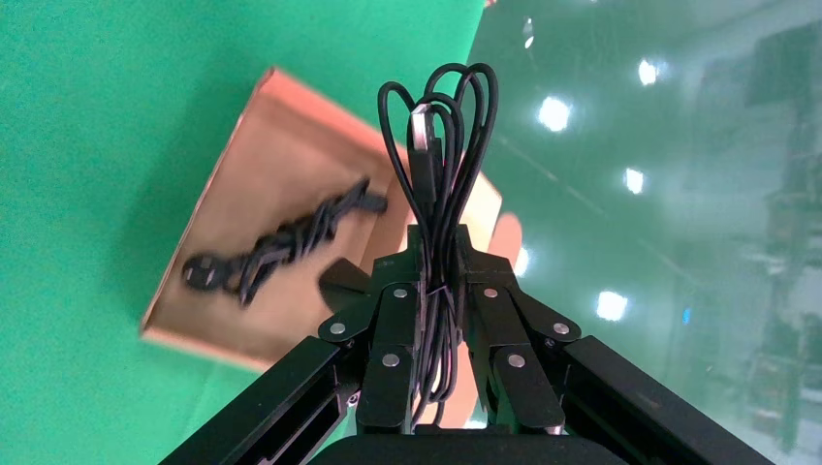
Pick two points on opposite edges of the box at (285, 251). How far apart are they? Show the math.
True span ≈ 25.2 cm
Edge pixels: (230, 361), (355, 117)
Span in the image = √((355 − 230)² + (361 − 117)²) = 274 px
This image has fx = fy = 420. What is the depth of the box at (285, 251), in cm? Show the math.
Depth = focal length × true span / span in the image = 420 × 25.2 / 274 = 38.6 cm
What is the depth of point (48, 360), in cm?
30.3
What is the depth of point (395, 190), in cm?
45.1
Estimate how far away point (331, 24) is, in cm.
43.5
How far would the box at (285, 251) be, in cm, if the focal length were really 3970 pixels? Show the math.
Depth = focal length × true span / span in the image = 3970 × 25.2 / 274 = 365.1 cm
